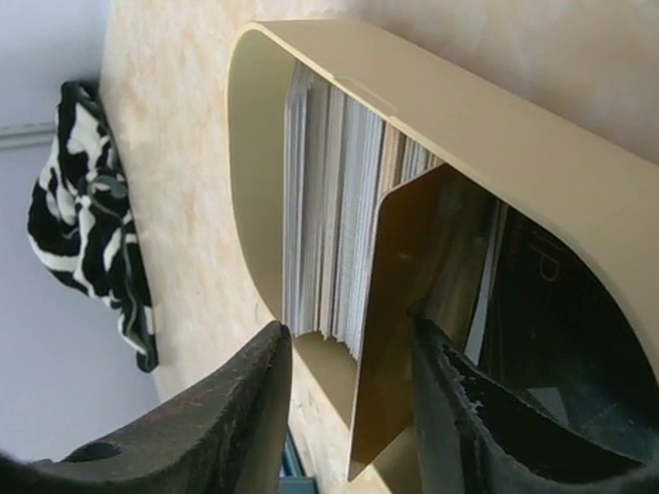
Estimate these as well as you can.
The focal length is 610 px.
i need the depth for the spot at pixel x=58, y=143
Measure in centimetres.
87 cm.
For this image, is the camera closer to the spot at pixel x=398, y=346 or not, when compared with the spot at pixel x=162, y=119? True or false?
True.
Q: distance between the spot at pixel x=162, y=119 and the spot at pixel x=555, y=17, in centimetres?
44 cm.
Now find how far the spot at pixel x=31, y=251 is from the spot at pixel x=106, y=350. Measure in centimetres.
20 cm.
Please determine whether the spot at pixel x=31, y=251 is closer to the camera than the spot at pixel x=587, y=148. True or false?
False.
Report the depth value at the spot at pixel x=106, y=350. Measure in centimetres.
104 cm.
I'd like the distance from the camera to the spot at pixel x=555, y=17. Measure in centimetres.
13 cm.
